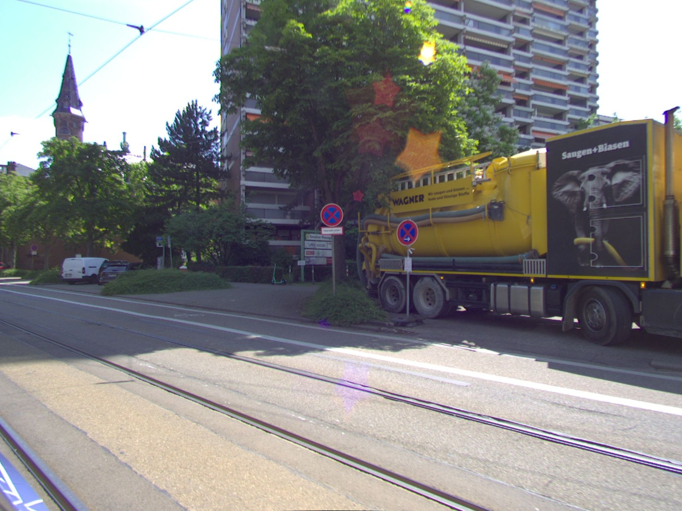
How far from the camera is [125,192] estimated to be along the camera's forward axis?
1326 inches

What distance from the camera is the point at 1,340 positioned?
7.84 meters

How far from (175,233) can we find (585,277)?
2731 cm

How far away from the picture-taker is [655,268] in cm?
691

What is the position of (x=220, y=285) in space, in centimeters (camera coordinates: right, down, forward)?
(-607, 149, 2138)

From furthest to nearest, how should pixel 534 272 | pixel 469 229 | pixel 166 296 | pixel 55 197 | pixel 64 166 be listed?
pixel 55 197, pixel 64 166, pixel 166 296, pixel 469 229, pixel 534 272

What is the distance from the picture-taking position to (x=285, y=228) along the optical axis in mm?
35384

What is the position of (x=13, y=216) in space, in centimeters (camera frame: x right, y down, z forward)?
(-2944, -341, 3796)

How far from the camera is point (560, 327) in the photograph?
8.51 metres

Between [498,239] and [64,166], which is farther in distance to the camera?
[64,166]

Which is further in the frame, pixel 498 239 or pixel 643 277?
pixel 498 239

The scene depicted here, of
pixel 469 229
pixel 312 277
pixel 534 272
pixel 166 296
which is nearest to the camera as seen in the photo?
pixel 534 272

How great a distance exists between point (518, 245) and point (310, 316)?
17.5 feet

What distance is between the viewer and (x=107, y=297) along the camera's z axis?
63.8ft

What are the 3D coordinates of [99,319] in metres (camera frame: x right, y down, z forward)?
(-6.23, 1.61, 10.95)

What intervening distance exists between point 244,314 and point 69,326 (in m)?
4.52

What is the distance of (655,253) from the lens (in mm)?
6905

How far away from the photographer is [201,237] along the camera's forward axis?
1155 inches

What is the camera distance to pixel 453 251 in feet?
35.4

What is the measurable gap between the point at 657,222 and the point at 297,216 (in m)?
28.6

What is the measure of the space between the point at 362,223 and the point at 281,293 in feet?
20.3

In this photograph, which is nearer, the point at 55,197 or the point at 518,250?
the point at 518,250

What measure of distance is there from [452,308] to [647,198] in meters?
4.94
